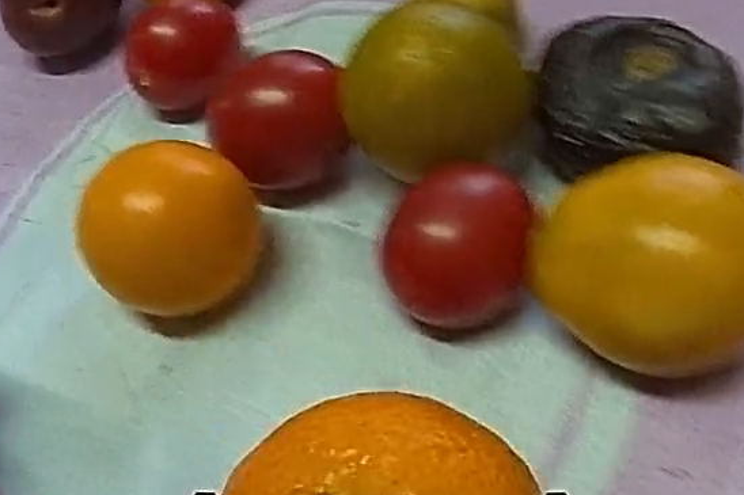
- To drag the dark fruit seen at [623, 87] away from the centre of the photo, which way should it be pulled, left or right? Format: JSON
- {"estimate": "right"}
- To swap the places of the dark fruit seen at [623, 87] and the red tomato seen at [458, 233], which way in the image must the dark fruit seen at [623, 87] move, left or right? Format: JSON
- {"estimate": "left"}
